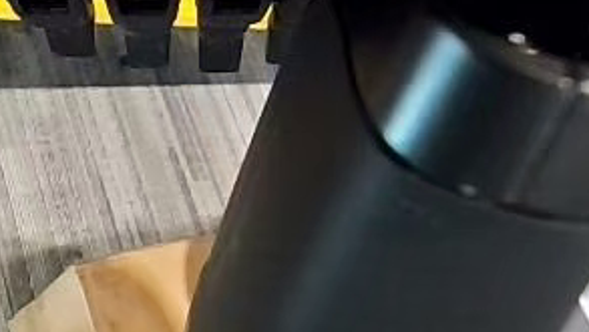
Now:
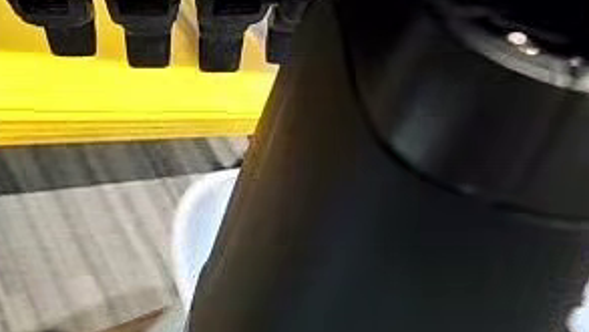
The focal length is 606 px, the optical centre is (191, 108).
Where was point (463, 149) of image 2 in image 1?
on the gripper
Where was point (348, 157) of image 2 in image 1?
on the gripper
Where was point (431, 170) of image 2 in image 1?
on the gripper
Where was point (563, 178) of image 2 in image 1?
on the gripper
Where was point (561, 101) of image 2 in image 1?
on the gripper
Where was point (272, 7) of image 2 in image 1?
on the gripper
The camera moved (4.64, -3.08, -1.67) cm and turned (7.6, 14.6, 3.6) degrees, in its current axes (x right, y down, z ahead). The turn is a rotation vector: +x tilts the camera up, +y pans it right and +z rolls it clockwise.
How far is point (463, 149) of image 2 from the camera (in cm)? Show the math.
In image 1: it moves with the camera, so can't triangulate
Depth by eye ≈ 6.6 cm
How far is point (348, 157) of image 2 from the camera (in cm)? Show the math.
In image 1: it moves with the camera, so can't triangulate
Depth by eye ≈ 7.4 cm
